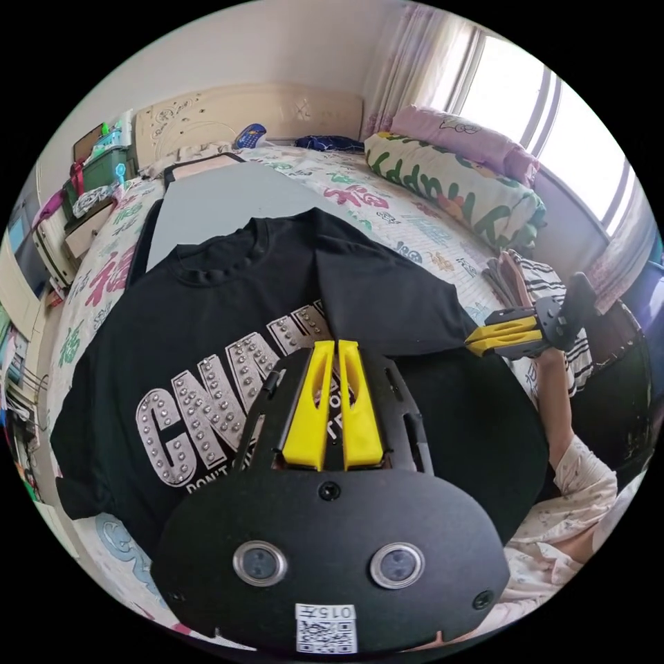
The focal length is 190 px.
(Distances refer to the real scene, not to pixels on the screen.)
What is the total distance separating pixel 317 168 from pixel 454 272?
89.8cm

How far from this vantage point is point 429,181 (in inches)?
28.38

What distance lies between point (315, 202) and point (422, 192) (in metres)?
0.705

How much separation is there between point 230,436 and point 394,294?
1.071ft

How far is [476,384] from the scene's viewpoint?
0.903ft

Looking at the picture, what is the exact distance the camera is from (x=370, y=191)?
2.221 ft

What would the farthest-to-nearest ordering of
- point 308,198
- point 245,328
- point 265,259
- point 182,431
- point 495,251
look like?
point 495,251 → point 308,198 → point 265,259 → point 245,328 → point 182,431

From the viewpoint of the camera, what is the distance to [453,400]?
9.97 inches

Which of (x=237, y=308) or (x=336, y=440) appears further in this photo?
(x=237, y=308)

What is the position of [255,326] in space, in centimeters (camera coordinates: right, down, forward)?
(-11.3, -1.6, 25.7)

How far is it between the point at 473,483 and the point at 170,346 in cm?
48.5

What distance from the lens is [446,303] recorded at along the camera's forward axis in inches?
13.70

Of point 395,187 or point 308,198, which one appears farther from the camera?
point 395,187

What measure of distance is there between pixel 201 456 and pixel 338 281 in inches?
12.67

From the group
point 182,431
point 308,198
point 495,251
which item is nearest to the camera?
point 182,431

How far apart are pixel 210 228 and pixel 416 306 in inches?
19.94

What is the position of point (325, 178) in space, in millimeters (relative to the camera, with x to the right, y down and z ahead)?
(-51, -724, 701)

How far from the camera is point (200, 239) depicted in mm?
351

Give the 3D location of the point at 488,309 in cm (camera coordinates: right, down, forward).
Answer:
(41.1, -7.8, 42.7)

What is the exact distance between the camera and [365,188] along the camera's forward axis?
0.697m

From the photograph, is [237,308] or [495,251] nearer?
[237,308]

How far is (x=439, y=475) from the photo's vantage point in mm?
194

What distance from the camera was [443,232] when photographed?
614 millimetres
